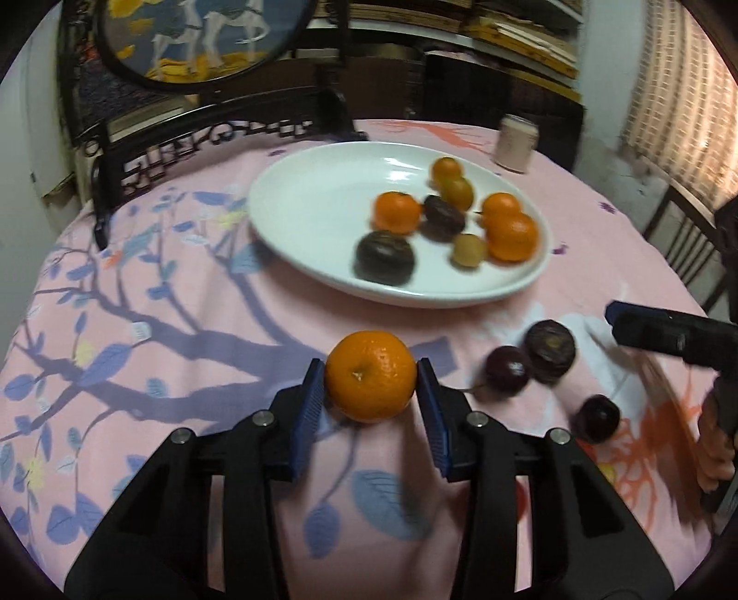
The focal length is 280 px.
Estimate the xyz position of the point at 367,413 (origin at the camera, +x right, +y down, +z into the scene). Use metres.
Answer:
(0.000, 0.049, 0.108)

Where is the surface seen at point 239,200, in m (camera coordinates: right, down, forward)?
(-0.134, -0.095, 0.261)

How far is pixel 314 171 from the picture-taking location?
27.2 cm

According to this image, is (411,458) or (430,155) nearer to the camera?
(411,458)

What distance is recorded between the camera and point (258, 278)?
0.601 ft

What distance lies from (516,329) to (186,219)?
0.301 meters

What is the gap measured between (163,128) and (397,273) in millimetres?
341

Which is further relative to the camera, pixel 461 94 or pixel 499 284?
pixel 461 94

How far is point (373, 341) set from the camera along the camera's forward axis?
0.115 meters

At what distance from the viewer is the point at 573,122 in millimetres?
999

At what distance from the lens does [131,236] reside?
0.714ft

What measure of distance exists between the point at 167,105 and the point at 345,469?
47.80 inches

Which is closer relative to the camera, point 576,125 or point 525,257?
point 525,257

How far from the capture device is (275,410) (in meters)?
0.086

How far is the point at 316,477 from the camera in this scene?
107 mm

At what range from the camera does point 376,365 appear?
10.8 cm

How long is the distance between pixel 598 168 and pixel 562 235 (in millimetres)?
1454

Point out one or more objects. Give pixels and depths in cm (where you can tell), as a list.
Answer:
- orange (370, 375): 10.7 cm
- white plate (305, 194): 25.1 cm
- chair (687, 240)
